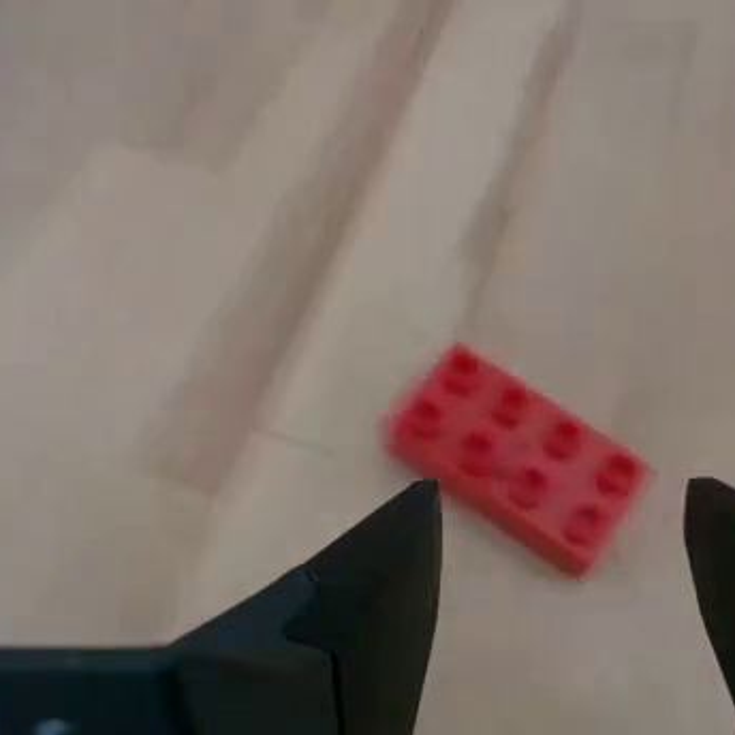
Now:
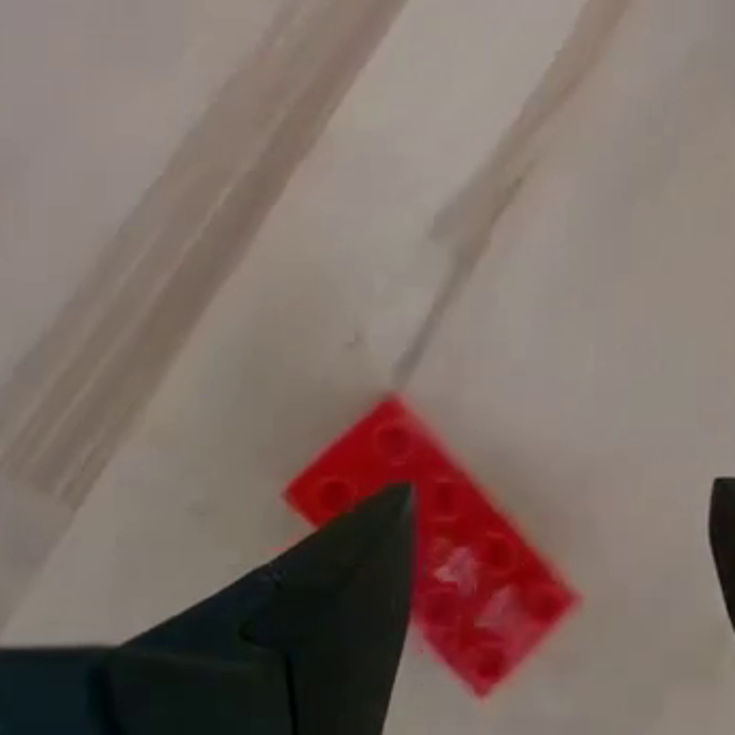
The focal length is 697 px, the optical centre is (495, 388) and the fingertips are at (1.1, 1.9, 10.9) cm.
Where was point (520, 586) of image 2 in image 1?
[593, 468]
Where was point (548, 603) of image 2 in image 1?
[623, 480]
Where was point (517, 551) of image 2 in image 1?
[582, 439]
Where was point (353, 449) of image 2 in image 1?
[433, 385]
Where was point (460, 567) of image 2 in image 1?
[537, 458]
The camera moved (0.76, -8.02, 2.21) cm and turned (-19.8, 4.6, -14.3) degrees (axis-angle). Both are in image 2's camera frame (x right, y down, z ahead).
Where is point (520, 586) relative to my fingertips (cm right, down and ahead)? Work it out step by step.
In image 1: (593, 468)
Lens distortion: small
Without the rotation = (593, 468) rotated by (19.8, -4.6, 14.3) degrees = (545, 242)
Parallax in y = 242 - 586 = -344 px
Pixels from centre = 242 - 388 = -146 px
Depth = (focal length · move down - pixels from centre · move ahead) / parallax = (697 · (-8.02) - (-146) · 2.21) / (-344) = (-5589.94 - (-322.66)) / (-344) = -5267.28 / (-344) = 15.3 cm
Right of the camera = (x - centre x) · depth / focal length = (520 - 495) · 15.3 / 697 = 0.5 cm
Down from the camera = (y - centre y) · depth / focal length = (586 - 388) · 15.3 / 697 = 4.3 cm
Offset = (right, down, depth) - fingertips = (0.5, 4.3, 15.3) - (1.1, 1.9, 10.9) = (-0.6, 2.4, 4.4) cm
If I closed now, would that point be between the fingertips? no
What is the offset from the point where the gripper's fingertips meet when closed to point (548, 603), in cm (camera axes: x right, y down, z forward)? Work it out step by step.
In image 1: (623, 480)
Lens distortion: small
Without the rotation = (623, 480) rotated by (19.8, -4.6, 14.3) degrees = (570, 261)
Parallax in y = 261 - 603 = -342 px
Pixels from centre = 261 - 388 = -127 px
Depth = (focal length · move down - pixels from centre · move ahead) / parallax = (697 · (-8.02) - (-127) · 2.21) / (-342) = (-5589.94 - (-280.67)) / (-342) = -5309.27 / (-342) = 15.5 cm
Right of the camera = (x - centre x) · depth / focal length = (548 - 495) · 15.5 / 697 = 1.2 cm
Down from the camera = (y - centre y) · depth / focal length = (603 - 388) · 15.5 / 697 = 4.8 cm
Offset = (right, down, depth) - fingertips = (1.2, 4.8, 15.5) - (1.1, 1.9, 10.9) = (0.1, 2.9, 4.6) cm
If I closed now, would that point be between the fingertips? no
